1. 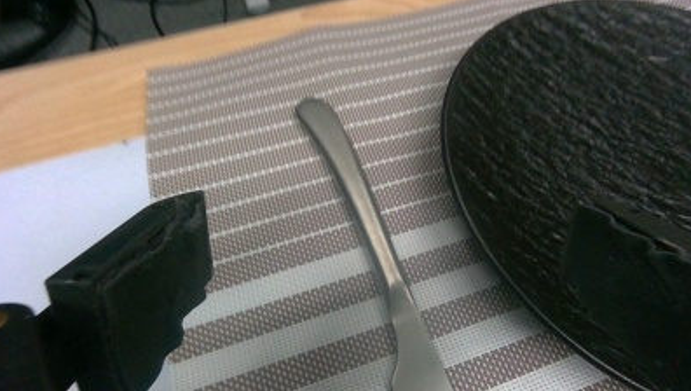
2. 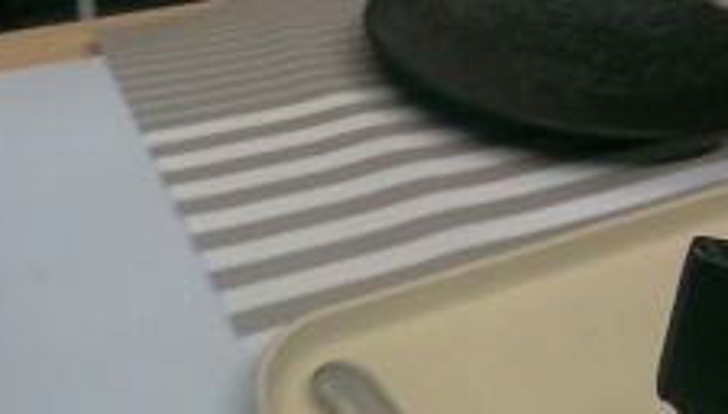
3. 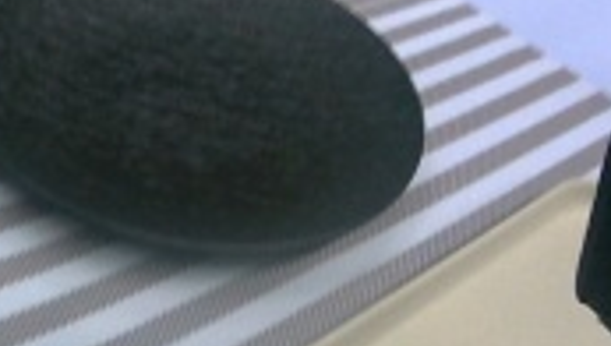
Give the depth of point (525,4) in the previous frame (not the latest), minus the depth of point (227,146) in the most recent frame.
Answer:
0.126 meters.
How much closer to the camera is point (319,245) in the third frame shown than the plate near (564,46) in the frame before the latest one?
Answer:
0.104 meters.
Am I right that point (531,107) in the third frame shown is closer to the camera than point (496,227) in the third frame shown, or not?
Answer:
No.
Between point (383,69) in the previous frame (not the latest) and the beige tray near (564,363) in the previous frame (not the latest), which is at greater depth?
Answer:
Point (383,69) in the previous frame (not the latest).
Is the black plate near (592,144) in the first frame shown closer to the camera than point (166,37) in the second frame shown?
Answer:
Yes.
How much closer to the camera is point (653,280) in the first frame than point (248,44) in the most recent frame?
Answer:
0.307 meters.
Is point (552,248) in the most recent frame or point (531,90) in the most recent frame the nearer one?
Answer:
Point (552,248) in the most recent frame.
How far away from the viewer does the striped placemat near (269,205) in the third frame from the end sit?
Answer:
0.175 meters.
